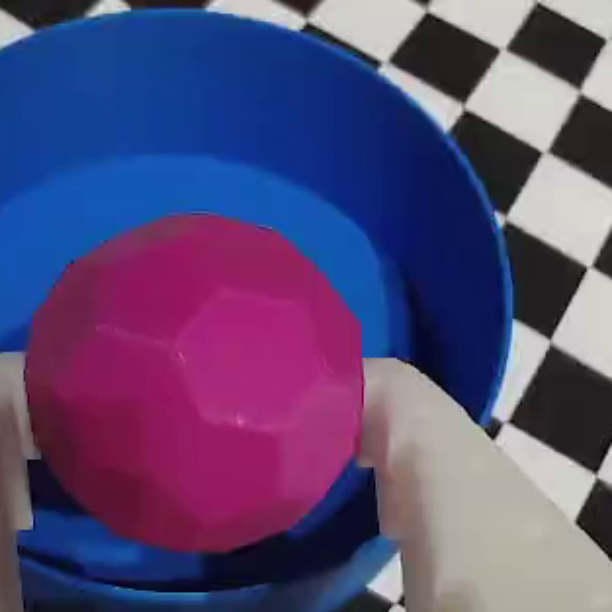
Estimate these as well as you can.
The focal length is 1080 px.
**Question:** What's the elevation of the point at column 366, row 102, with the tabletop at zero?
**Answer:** 3.3 centimeters

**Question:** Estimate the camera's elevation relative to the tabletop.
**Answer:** 17.2 centimeters

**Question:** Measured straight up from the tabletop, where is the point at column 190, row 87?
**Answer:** 2.1 centimeters

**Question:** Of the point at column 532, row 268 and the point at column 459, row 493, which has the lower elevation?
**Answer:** The point at column 532, row 268

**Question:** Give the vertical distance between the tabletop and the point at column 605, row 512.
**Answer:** 0.0 centimeters

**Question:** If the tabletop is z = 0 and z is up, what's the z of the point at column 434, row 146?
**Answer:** 3.6 centimeters

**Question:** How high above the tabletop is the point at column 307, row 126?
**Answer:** 1.8 centimeters

